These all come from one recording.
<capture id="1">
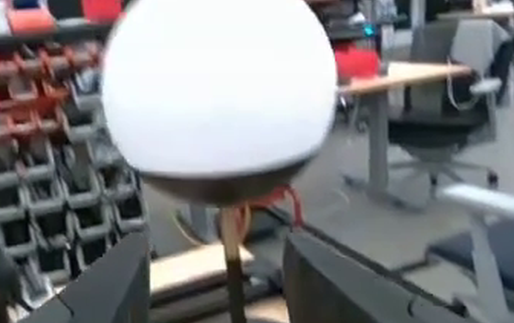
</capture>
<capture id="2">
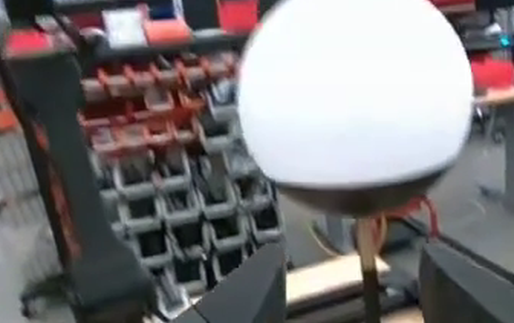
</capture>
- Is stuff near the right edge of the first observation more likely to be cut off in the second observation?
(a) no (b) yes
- b
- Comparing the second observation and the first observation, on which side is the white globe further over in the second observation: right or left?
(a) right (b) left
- a
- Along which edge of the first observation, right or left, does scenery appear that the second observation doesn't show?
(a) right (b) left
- a
